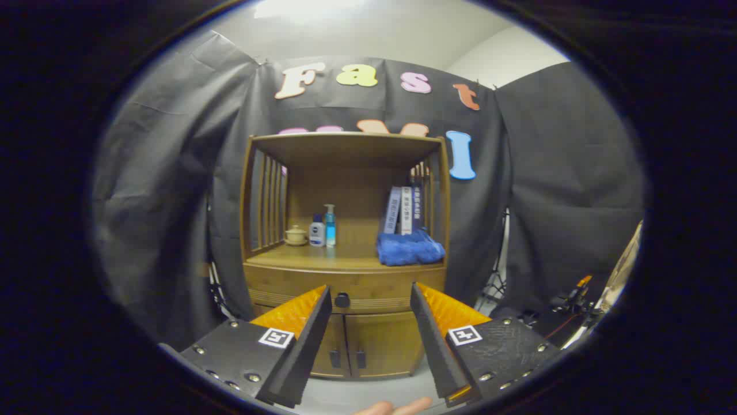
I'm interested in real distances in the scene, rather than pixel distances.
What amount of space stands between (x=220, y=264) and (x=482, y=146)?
155.2cm

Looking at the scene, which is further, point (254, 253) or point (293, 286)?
point (254, 253)

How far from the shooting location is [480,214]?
89.5cm

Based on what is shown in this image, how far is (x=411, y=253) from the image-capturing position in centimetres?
45.5

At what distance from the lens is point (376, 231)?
812 millimetres

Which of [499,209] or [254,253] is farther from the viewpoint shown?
[499,209]

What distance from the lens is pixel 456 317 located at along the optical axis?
0.286ft

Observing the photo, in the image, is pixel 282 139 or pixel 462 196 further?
pixel 462 196

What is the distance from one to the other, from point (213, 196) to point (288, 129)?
0.498m

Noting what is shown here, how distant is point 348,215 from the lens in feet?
2.601

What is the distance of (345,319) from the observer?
418mm

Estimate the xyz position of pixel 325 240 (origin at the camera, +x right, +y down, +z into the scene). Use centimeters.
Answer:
(-18.8, 11.5, 71.4)

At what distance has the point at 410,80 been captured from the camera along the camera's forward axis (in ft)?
2.620

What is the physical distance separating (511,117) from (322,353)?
1690 millimetres

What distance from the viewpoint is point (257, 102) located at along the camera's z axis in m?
0.652

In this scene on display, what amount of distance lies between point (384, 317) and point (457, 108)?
3.933ft

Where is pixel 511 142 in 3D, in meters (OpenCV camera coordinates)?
(0.897, -0.539, 0.896)

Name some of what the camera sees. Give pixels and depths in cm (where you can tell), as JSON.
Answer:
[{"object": "pale floor", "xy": [368, 392]}, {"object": "flat top board", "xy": [345, 146], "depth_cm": 54.9}, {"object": "black cloth wall", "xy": [173, 190]}, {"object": "wooden cabinet", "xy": [345, 254], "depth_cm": 58.4}, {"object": "white ceiling", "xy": [368, 29]}]
